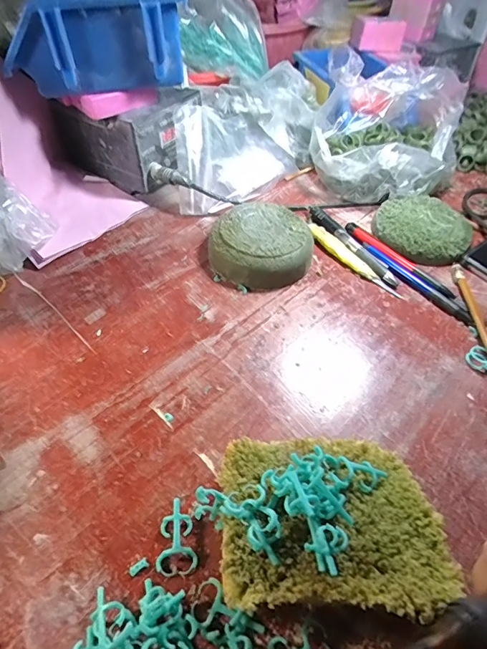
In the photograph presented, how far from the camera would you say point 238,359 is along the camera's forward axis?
0.36m

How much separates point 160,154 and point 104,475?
35.8cm

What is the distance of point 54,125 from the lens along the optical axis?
19.73 inches

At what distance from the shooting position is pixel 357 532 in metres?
0.23

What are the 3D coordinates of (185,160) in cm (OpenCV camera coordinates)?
(-6.7, -18.8, 47.4)

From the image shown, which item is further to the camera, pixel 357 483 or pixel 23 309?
pixel 23 309

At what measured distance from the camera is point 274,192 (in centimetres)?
52.5

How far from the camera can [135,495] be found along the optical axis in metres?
0.28

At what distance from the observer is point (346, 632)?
0.24m

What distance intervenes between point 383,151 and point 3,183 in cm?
39.4

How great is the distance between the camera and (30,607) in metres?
0.24

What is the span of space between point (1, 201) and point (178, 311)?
0.20 m

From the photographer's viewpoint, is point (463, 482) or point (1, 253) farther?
point (1, 253)

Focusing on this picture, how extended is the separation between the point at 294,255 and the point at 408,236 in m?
0.14

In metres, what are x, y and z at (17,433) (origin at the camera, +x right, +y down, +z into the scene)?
(-0.164, 0.079, 0.301)

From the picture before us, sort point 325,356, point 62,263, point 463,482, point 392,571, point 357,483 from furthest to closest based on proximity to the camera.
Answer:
point 62,263 → point 325,356 → point 463,482 → point 357,483 → point 392,571

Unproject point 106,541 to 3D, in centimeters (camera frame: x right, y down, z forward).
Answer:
(-8.6, 13.6, 26.0)

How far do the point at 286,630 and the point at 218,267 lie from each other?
0.986 ft

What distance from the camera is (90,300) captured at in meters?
0.39

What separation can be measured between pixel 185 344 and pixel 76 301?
114 millimetres

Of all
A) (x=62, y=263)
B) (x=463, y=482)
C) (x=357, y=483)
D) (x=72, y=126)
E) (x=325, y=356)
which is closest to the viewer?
(x=357, y=483)

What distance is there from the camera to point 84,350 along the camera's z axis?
1.153 feet

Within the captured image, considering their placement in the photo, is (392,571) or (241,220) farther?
(241,220)
